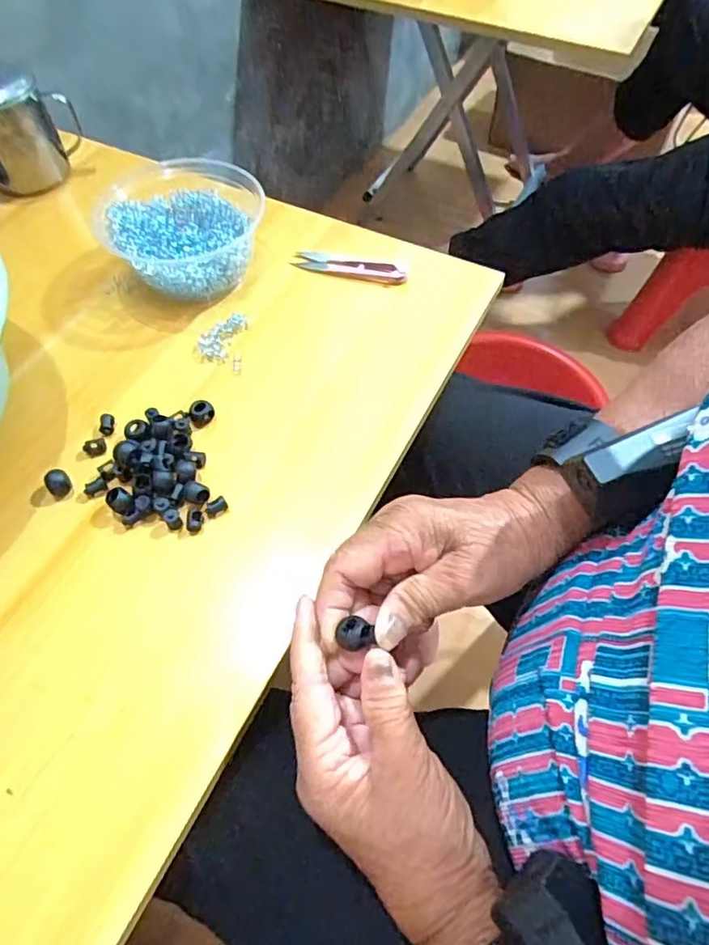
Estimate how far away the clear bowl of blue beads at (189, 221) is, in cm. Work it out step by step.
Opposite edges: (92, 219), (261, 218)
Actual size ≈ 14.3 cm
Apparent size = sqrt((261 - 92)^2 + (219 - 218)^2) = 169 px
Focal length ≈ 560 px
Depth = focal length * actual size / apparent size = 560 * 14.3 / 169 = 47.4 cm
